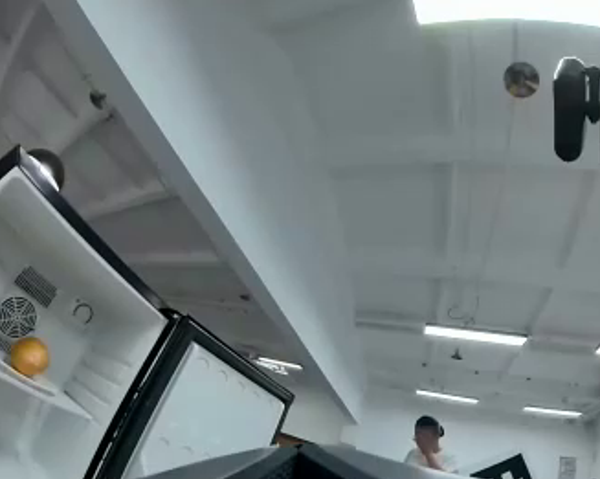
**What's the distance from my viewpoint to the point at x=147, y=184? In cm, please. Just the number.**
382.9

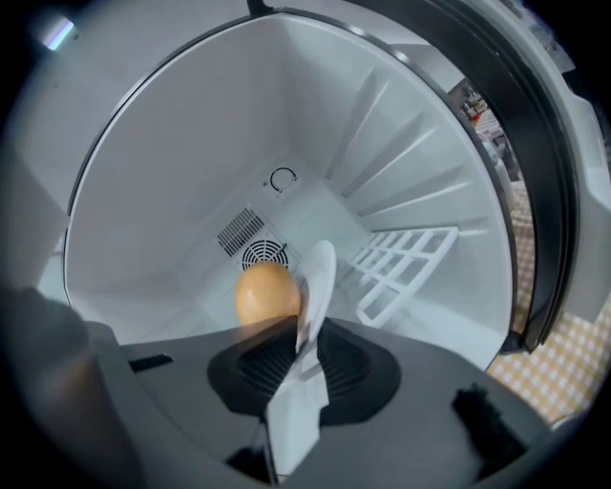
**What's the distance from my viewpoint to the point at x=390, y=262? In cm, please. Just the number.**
13.4

